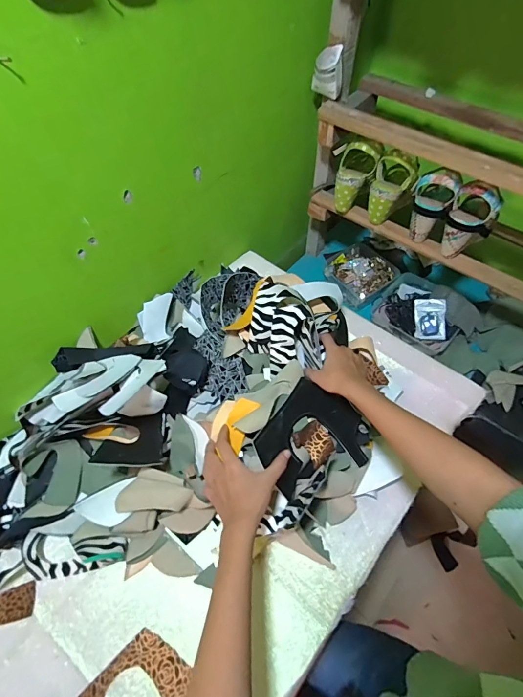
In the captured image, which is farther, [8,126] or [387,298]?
[387,298]

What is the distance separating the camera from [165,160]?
613 mm

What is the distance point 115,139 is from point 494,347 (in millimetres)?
941

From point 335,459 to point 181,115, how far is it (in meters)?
0.594

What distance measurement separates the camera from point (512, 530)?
31.4 centimetres

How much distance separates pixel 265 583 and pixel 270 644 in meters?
0.074

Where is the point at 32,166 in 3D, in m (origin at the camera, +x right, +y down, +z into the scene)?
(-0.282, -0.225, 0.471)

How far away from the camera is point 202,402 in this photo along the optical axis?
0.683m

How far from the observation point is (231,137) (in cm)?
71.7

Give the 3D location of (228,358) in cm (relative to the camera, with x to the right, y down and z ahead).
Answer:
(-6.1, 1.7, 69.6)

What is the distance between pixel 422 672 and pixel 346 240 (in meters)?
1.199

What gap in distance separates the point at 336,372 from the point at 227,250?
18.86 inches

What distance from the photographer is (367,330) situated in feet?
2.736

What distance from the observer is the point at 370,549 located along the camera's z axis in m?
0.613

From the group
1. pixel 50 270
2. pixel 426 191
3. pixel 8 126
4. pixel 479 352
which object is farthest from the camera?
pixel 479 352

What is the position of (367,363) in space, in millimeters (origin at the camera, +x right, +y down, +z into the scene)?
(208, 30, 747)

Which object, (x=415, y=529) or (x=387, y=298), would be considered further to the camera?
(x=415, y=529)

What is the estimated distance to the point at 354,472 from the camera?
623 millimetres

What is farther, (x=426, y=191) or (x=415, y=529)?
(x=415, y=529)

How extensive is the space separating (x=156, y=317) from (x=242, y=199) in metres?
0.336

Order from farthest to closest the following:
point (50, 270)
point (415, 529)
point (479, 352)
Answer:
1. point (415, 529)
2. point (479, 352)
3. point (50, 270)

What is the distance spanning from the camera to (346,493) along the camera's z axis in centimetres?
61.4

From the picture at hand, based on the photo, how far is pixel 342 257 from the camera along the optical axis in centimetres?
106.8
